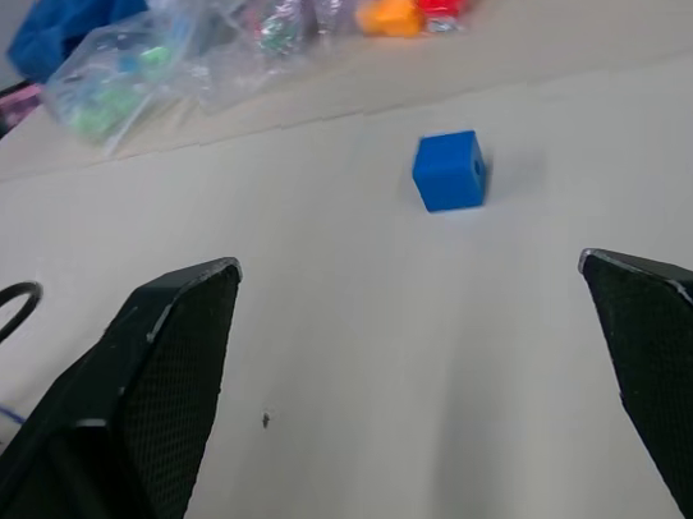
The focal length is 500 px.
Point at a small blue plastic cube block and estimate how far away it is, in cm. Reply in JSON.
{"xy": [449, 166], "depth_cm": 23.2}
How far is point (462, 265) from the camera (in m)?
0.22
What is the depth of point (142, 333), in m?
0.07
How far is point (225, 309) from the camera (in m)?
0.09
